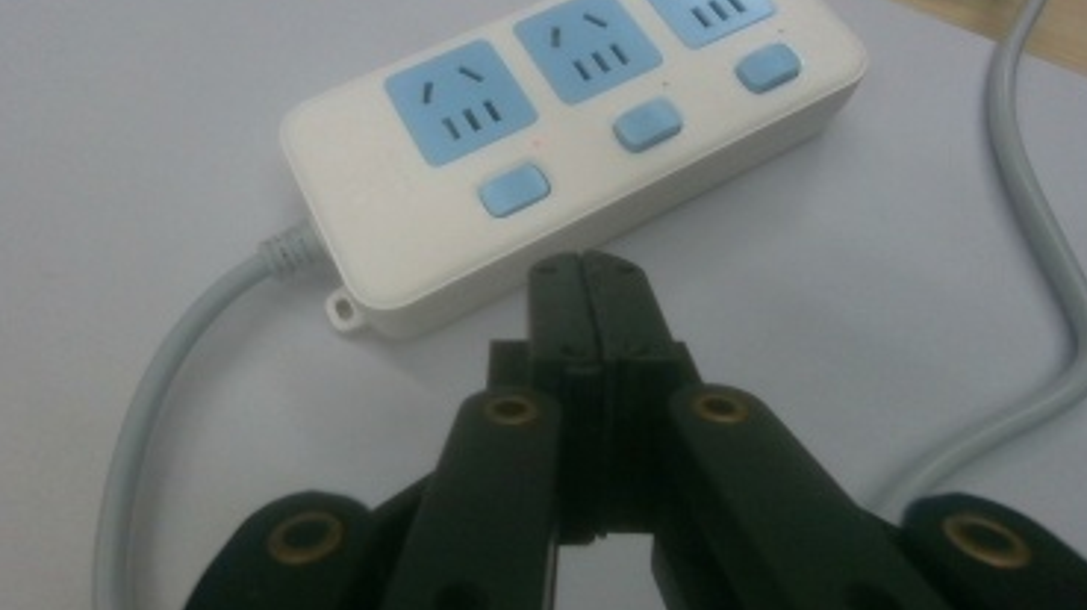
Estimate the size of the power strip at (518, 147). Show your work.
Physical span: about 16.2 cm
Edges: (323, 235), (826, 11)
Span in pixels = sqrt((826 - 323)^2 + (235 - 11)^2) = 551 px
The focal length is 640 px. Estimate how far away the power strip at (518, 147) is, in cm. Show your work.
Distance = focal length * physical span / span in pixels = 640 * 16.2 / 551 = 18.8 cm
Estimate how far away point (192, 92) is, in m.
0.218
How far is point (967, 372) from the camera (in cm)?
18.1
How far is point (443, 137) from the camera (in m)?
0.176
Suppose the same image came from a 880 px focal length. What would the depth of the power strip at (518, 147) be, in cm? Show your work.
Distance = focal length * physical span / span in pixels = 880 * 16.2 / 551 = 25.9 cm
